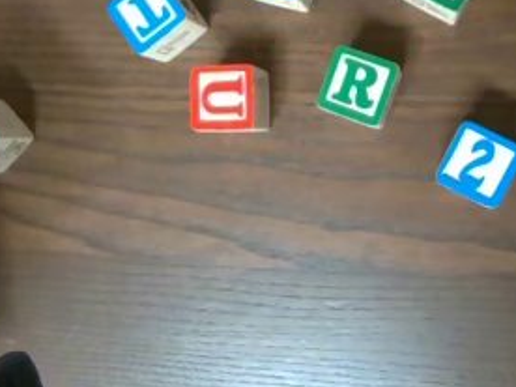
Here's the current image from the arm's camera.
Planning a pinch grasp on the green picture cube seen at (358, 92): how wide is it?
Answer: approximately 31mm
How far into the scene is the green picture cube seen at (358, 92), counting from the camera?
Answer: approximately 270mm
